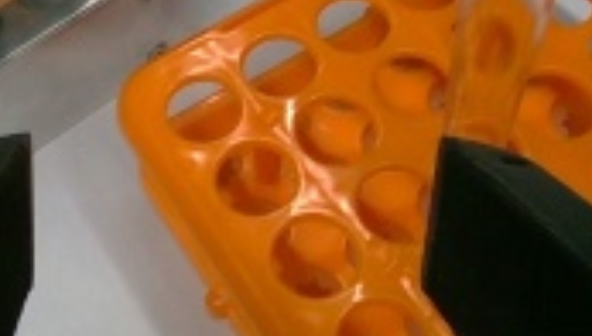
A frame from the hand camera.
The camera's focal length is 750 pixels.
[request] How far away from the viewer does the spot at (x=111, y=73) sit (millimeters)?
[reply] The depth is 226 millimeters.
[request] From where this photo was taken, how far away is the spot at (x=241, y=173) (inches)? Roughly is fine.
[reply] The depth is 7 inches.
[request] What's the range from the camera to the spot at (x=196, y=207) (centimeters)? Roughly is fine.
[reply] Approximately 17 centimeters.
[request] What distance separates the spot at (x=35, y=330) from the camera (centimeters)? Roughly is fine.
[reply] Roughly 20 centimeters.
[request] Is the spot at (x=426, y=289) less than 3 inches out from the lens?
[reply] no
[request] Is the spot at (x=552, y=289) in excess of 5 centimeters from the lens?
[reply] yes
